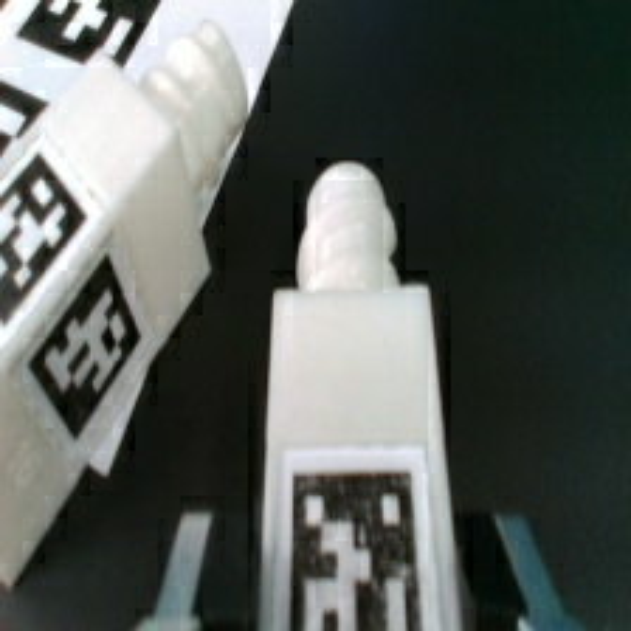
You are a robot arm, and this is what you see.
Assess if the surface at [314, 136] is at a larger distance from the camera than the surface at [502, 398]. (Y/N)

Y

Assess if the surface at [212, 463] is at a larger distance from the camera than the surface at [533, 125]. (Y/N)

N

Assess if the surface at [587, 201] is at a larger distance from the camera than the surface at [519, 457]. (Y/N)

Y

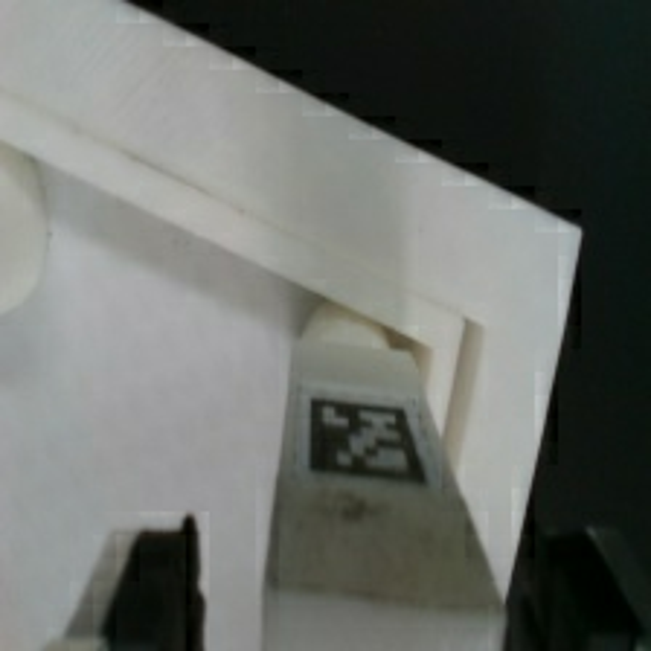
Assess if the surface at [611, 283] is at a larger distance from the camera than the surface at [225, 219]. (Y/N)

Y

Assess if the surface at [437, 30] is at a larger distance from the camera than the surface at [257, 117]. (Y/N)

Y

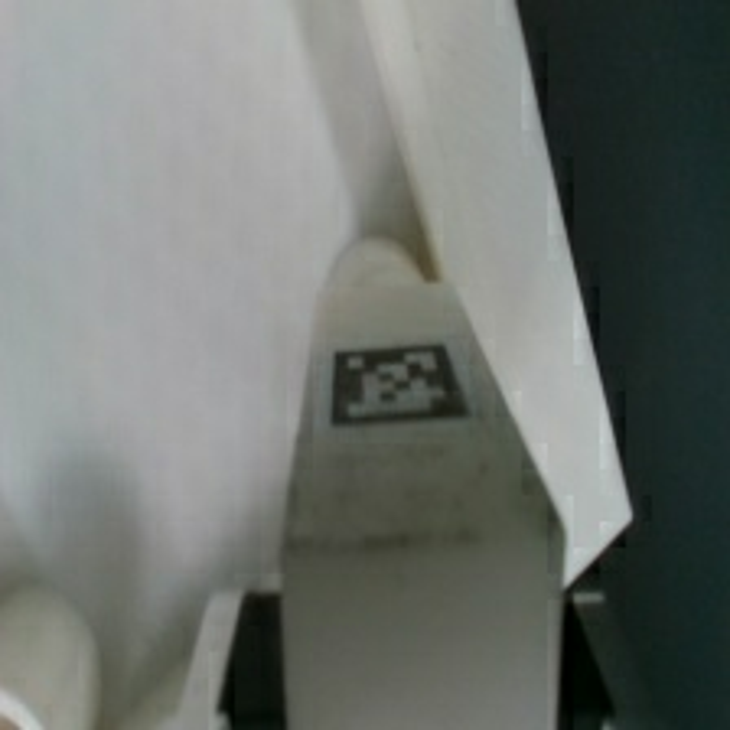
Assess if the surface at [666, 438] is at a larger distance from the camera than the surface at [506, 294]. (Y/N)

Y

